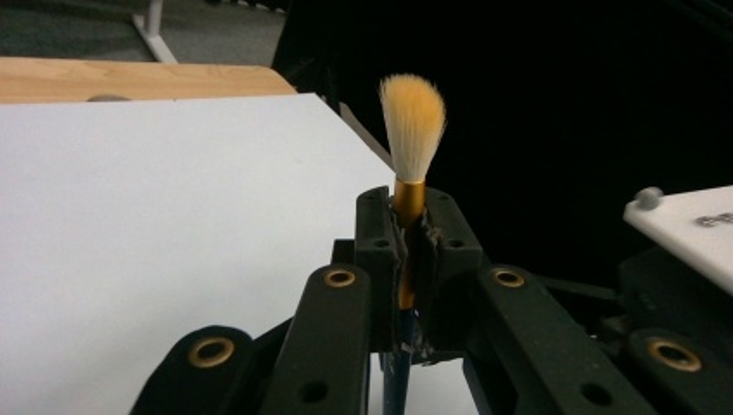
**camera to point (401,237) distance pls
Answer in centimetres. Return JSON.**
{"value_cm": 9.3}

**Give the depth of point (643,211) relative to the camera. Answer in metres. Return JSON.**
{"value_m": 0.132}

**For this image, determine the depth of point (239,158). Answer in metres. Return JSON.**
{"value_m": 0.371}

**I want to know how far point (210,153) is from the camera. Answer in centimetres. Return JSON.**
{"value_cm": 35.8}

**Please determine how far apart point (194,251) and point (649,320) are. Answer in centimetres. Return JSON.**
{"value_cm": 27.3}

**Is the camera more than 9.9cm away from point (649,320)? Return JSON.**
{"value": true}

